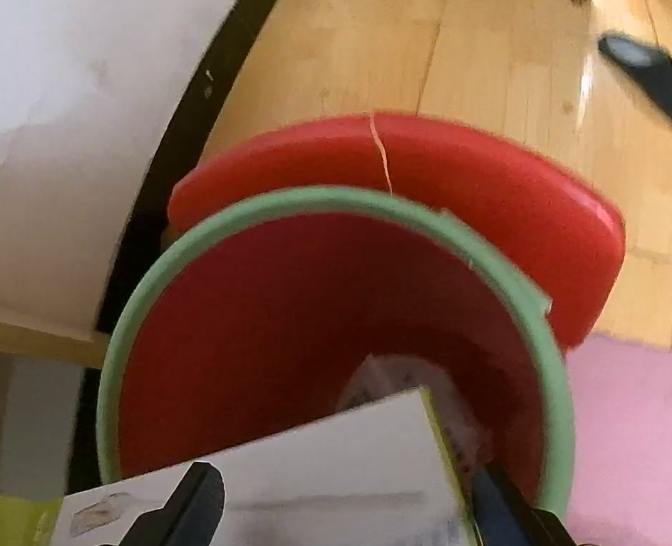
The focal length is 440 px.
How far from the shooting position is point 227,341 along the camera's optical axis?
11.72 inches

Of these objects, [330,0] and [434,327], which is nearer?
[434,327]

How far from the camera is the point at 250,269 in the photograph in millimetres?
267

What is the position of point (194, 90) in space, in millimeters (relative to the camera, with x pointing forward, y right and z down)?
(917, -320, -431)

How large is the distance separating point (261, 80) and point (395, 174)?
2.927 ft

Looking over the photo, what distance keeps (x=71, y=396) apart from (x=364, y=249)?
730mm

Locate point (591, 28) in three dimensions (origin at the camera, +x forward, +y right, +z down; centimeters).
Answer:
(72.7, 53.3, -56.2)

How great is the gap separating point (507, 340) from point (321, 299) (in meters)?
0.149

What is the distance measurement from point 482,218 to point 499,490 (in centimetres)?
15.2

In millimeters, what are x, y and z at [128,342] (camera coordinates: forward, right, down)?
(229, -119, 36)

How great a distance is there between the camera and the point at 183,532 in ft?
0.261

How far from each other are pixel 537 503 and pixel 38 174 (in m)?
0.809

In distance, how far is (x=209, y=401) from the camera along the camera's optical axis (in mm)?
293

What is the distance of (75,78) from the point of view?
25.33 inches

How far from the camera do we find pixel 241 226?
23.4 cm

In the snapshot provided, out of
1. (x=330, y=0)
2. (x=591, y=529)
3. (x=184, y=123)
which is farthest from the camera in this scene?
(x=330, y=0)

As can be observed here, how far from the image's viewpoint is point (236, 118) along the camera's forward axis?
96.5 centimetres

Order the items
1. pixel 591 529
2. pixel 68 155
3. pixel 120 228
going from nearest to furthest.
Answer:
pixel 591 529, pixel 68 155, pixel 120 228

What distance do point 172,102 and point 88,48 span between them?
25.0cm

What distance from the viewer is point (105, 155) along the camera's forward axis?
748mm

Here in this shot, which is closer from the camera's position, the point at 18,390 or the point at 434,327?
the point at 434,327

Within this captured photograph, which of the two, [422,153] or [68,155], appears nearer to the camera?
[422,153]

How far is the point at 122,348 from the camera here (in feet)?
0.745
